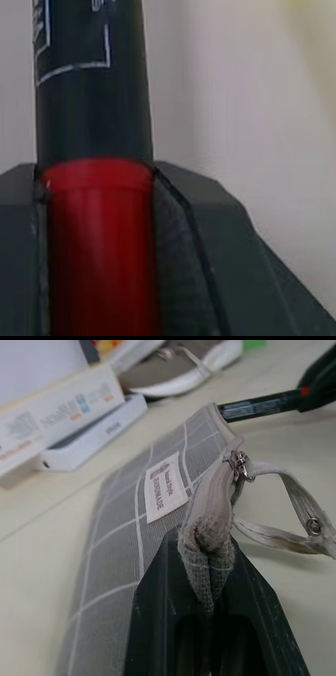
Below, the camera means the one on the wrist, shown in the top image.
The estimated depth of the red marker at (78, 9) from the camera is 9.4 centimetres.
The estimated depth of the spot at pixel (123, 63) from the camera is 9.5 centimetres.
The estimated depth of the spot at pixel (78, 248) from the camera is 8.3 centimetres.
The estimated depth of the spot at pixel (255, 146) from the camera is 12.1 centimetres.
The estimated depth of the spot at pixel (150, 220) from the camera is 9.0 centimetres.
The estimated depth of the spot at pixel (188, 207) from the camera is 8.0 centimetres.
